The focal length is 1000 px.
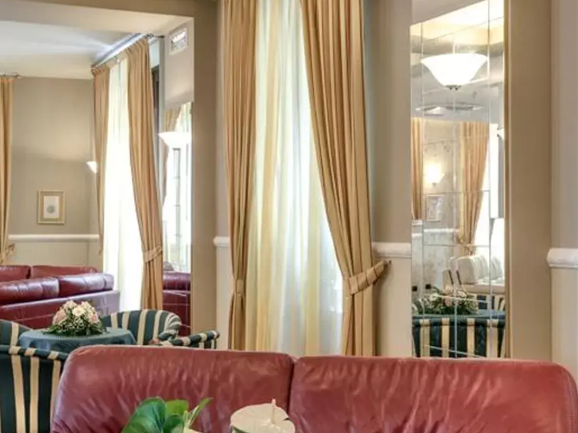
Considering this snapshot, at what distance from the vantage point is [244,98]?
731 cm

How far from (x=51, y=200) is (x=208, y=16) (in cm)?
522

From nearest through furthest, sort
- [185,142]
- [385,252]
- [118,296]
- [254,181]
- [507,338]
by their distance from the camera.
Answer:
[507,338] → [385,252] → [254,181] → [185,142] → [118,296]

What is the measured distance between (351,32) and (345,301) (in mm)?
1563

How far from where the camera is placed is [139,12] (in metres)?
8.26

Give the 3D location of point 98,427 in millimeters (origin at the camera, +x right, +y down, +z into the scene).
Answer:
(-689, 762, 3539)

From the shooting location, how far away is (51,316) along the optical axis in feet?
29.4

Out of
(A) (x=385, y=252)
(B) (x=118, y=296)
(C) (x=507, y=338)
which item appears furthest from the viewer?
(B) (x=118, y=296)

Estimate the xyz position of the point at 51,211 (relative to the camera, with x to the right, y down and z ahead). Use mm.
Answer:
(-3050, -63, 12785)

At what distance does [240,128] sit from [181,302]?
2.33m

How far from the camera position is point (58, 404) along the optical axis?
3630mm

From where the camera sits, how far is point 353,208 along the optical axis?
5905 mm

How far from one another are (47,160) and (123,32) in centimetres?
371

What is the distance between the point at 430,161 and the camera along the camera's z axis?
518 cm

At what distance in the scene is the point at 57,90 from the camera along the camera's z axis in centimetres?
1290

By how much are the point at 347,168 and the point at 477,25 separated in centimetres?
142

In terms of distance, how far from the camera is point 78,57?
37.9 feet

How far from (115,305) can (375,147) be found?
5.20 metres

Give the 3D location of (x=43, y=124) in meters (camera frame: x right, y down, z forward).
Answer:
(-3.13, -1.17, 12.80)

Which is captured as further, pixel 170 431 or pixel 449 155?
pixel 449 155

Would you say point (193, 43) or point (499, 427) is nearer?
point (499, 427)

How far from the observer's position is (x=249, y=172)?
7.26 metres

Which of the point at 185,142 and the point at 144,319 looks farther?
the point at 185,142
